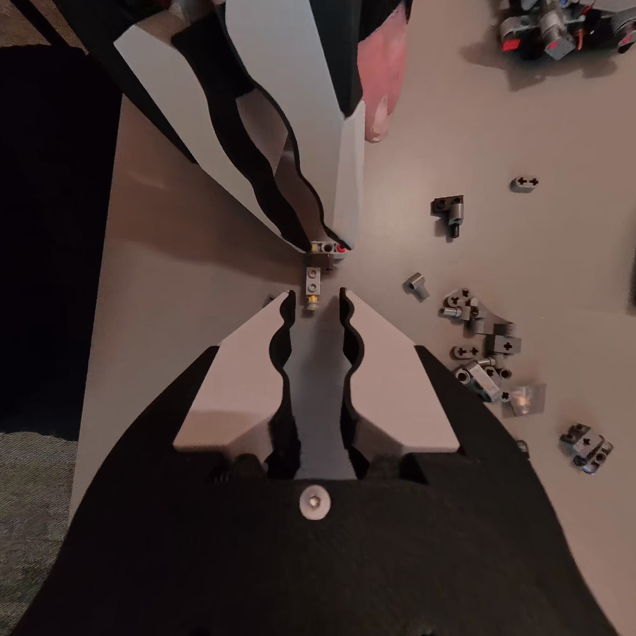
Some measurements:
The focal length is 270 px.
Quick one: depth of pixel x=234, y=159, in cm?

11 cm

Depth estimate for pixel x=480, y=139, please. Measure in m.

0.17 m

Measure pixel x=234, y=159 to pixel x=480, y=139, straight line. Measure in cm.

15 cm

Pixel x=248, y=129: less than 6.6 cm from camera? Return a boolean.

false

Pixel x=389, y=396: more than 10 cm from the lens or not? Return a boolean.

false

